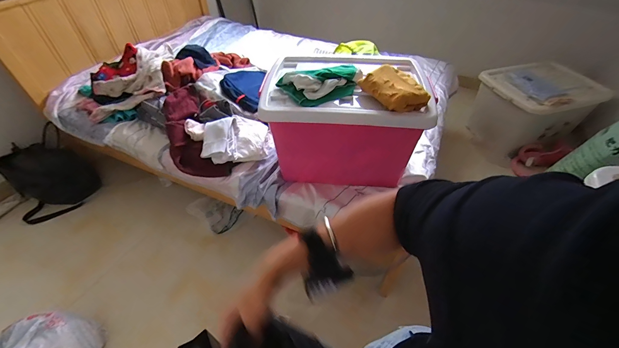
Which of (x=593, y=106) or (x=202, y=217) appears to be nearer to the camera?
(x=202, y=217)

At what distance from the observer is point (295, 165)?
1.10 metres

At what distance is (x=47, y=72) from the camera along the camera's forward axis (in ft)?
5.04

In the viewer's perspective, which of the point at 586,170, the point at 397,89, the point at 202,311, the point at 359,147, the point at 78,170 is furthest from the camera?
the point at 78,170

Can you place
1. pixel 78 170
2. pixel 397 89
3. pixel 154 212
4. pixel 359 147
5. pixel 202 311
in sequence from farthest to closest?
pixel 154 212 → pixel 78 170 → pixel 202 311 → pixel 359 147 → pixel 397 89

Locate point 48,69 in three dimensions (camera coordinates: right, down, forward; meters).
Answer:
(-1.411, -0.567, 1.542)

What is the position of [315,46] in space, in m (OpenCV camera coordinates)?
(0.040, -0.916, 2.047)

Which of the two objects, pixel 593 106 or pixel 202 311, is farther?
pixel 593 106

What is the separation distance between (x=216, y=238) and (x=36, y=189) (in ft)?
3.53

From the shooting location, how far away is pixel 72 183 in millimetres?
1698

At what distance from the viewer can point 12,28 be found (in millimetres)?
1351

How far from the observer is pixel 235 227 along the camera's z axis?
1.55 m

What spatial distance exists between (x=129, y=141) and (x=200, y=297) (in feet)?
2.73

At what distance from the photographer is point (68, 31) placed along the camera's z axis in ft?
5.06

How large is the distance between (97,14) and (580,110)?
2.92 meters

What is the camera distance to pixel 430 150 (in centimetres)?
131.6

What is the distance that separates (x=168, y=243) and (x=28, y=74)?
1.21 meters

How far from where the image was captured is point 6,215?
157.5 centimetres

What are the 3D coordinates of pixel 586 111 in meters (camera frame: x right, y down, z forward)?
(1.764, -0.396, 1.815)

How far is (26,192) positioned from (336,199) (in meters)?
1.75

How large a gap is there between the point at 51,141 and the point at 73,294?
2.916ft

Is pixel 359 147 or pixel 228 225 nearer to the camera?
pixel 359 147

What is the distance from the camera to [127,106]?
1.39m
